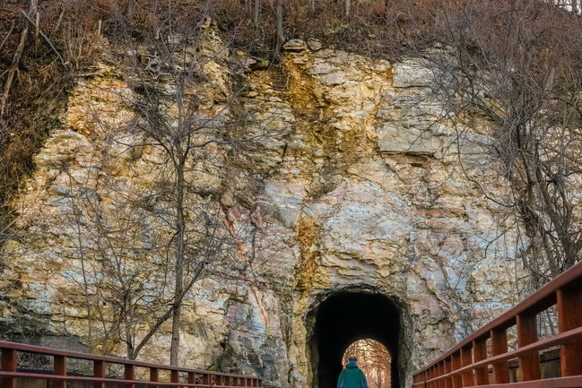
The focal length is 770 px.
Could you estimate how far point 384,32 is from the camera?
2435cm

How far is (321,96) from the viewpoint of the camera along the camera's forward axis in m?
23.9

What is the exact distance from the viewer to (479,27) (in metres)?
13.2

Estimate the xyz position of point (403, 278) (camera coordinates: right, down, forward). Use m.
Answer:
(3.31, 2.49, 22.66)

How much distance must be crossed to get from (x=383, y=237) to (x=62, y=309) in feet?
30.3

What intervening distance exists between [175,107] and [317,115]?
432 centimetres

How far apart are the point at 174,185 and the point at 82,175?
2.52 metres

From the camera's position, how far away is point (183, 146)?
22.5 meters

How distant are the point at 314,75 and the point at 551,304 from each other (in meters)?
20.8

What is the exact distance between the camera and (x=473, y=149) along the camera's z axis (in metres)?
23.3

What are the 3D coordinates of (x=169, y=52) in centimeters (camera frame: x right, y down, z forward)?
(-288, -335, 1856)

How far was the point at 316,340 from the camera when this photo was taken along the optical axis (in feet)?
86.7

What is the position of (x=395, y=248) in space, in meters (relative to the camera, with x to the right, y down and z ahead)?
(3.09, 1.62, 22.78)

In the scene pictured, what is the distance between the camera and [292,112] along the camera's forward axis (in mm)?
23736

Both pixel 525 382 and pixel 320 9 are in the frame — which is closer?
pixel 525 382

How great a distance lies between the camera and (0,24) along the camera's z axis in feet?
72.3

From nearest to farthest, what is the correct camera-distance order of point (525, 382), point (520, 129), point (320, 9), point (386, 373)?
point (525, 382) → point (520, 129) → point (320, 9) → point (386, 373)

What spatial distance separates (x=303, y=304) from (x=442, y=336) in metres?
4.19

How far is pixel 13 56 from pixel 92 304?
7.46m

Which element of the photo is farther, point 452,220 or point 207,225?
point 452,220

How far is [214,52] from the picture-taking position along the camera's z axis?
23307mm

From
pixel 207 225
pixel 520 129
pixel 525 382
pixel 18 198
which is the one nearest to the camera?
pixel 525 382

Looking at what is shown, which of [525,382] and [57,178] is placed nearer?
[525,382]
